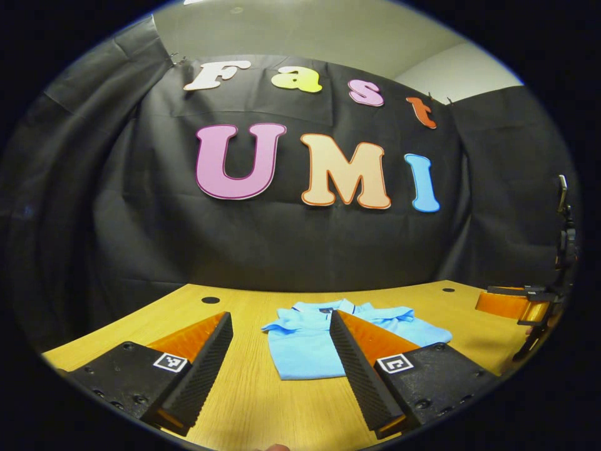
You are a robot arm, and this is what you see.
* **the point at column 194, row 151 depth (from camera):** 0.57m
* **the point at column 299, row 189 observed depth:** 0.62m
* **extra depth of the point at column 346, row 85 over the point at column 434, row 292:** 0.14m
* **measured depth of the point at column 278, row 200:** 0.62m
